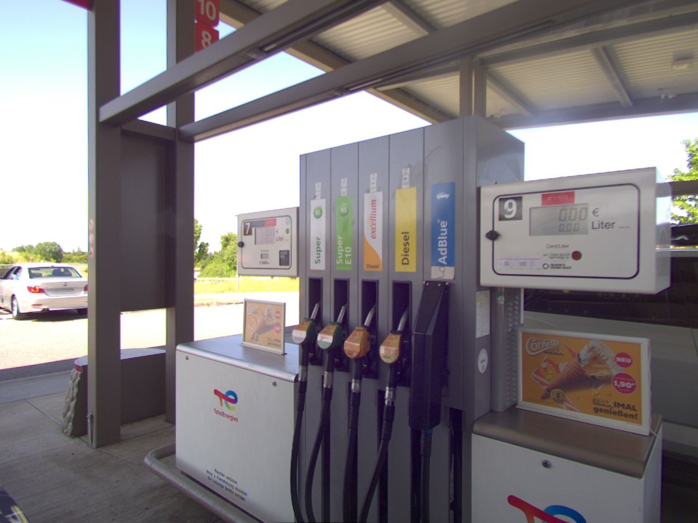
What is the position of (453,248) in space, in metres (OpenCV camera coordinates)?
(0.37, -0.05, 1.60)

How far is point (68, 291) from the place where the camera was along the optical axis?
1114cm

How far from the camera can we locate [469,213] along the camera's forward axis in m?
1.50

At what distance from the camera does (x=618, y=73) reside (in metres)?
1.35

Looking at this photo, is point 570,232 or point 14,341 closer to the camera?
point 570,232

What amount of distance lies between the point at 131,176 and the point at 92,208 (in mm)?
473

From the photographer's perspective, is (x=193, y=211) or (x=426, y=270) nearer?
(x=426, y=270)

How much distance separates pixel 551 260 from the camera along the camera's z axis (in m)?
1.30

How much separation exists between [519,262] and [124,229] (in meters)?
3.45

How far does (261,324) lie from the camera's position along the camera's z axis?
10709 mm

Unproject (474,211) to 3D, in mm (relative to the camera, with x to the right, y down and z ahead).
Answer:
(418, -164, 1487)

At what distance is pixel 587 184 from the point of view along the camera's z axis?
1.28m

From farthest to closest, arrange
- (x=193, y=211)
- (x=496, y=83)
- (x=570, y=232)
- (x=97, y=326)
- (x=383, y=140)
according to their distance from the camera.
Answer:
(x=97, y=326), (x=193, y=211), (x=383, y=140), (x=496, y=83), (x=570, y=232)

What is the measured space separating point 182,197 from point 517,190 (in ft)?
10.5

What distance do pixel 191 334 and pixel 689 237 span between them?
921 cm

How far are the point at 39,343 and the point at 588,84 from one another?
31.1ft

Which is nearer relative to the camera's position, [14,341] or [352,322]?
[14,341]

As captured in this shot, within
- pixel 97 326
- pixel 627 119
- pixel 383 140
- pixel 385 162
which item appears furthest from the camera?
pixel 97 326

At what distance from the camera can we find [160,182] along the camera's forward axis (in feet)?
13.0

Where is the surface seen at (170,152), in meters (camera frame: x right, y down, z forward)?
(-1.67, -0.99, 3.97)

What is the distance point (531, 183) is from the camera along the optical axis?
1412 mm

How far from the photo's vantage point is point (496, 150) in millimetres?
1587

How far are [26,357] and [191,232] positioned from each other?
4.87 metres
